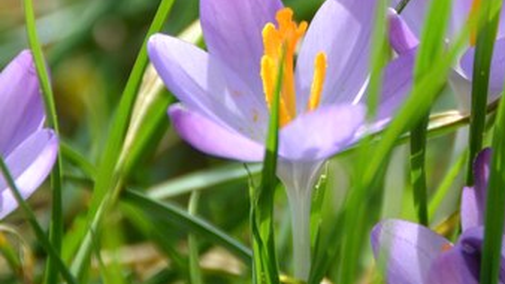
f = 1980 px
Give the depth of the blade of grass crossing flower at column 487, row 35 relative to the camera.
approximately 35.0 centimeters
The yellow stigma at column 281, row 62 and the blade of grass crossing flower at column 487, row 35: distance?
approximately 4.0 centimeters
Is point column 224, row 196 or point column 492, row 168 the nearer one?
point column 492, row 168
